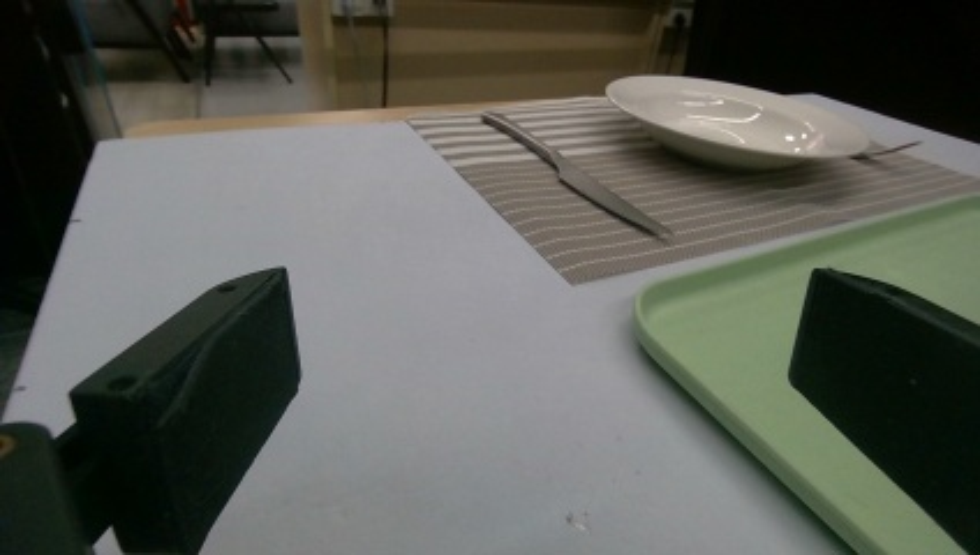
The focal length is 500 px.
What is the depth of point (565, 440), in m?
0.175
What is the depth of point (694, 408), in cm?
19.1
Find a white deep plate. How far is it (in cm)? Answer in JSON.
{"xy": [733, 119], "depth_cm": 48.5}
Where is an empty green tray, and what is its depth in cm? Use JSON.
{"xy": [745, 338], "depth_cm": 22.6}
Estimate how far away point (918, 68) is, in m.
1.013
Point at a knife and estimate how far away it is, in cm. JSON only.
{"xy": [574, 176], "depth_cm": 36.5}
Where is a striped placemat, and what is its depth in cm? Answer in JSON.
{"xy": [694, 197], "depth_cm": 35.7}
